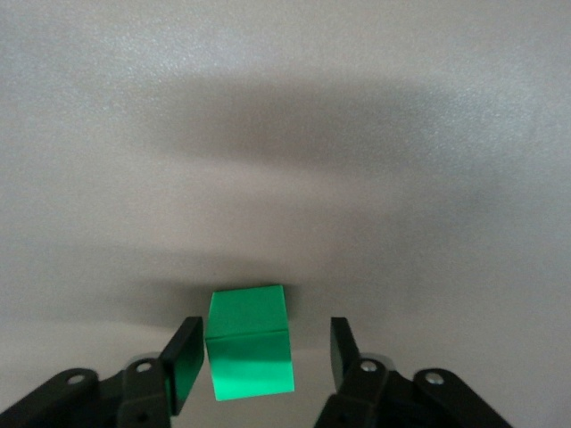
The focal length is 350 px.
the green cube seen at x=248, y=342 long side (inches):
2
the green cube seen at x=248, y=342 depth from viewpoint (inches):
5
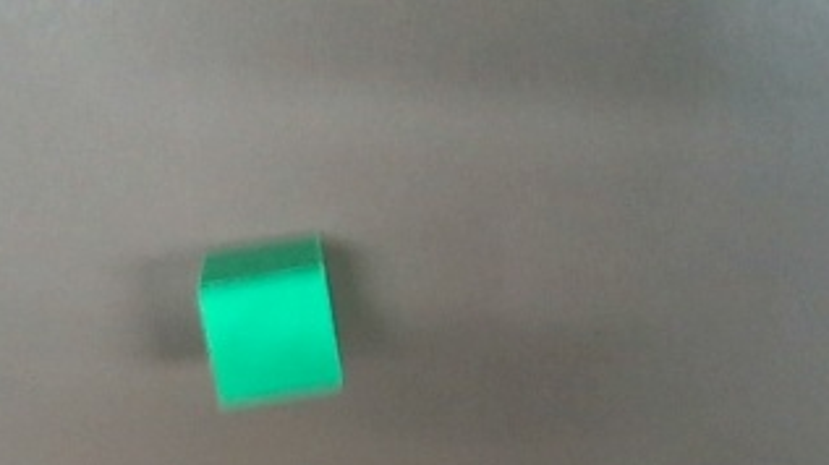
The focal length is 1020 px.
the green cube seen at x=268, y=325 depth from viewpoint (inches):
11
